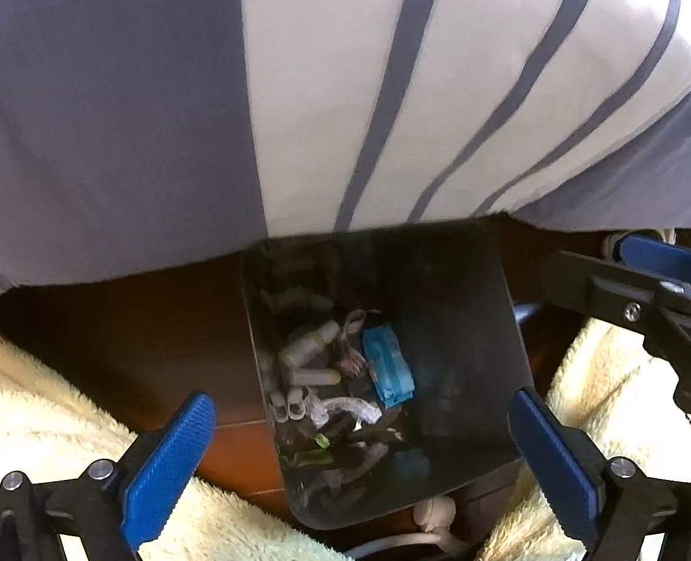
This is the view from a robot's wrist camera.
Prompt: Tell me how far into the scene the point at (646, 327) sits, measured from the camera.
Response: 7.9 centimeters.

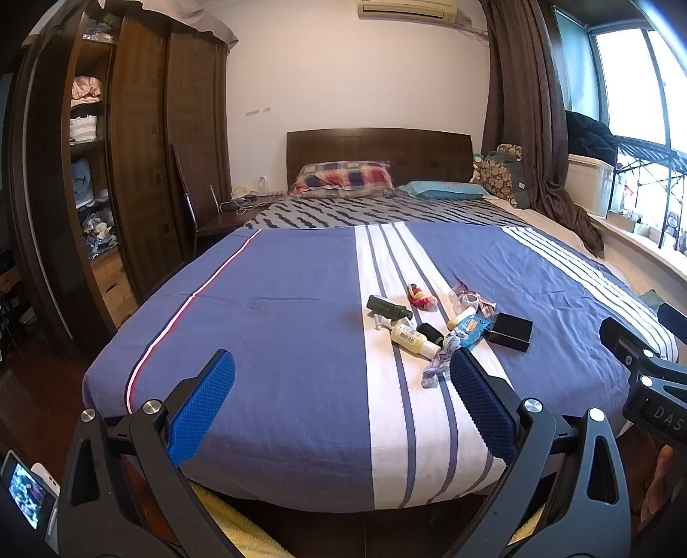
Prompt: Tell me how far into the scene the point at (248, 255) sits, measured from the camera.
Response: 79.4 centimeters.

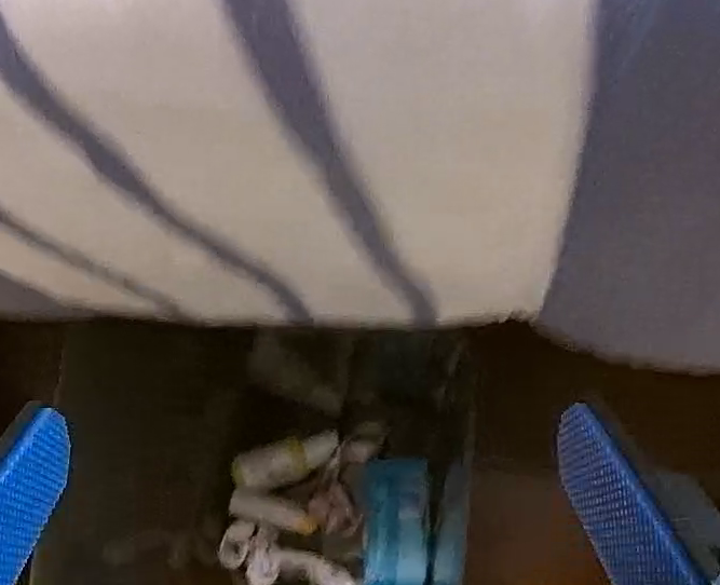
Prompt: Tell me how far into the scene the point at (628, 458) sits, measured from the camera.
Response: 9.4 centimeters.

